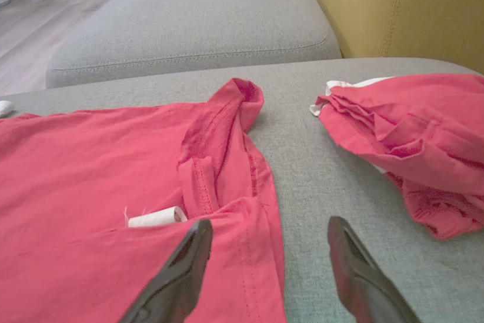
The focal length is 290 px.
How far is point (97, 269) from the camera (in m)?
0.153
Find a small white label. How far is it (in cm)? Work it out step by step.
Pixel: (156, 216)
Opposite edges: (127, 223), (183, 213)
Apparent span = sqrt((183 - 127)**2 + (223 - 213)**2) = 57 px
True span ~ 3.2 cm
Depth = focal length * true span / apparent span = 290 * 3.2 / 57 = 16.3 cm
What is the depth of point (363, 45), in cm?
51.8
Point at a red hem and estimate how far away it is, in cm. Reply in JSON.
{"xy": [253, 263], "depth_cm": 14.9}
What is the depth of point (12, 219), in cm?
18.8
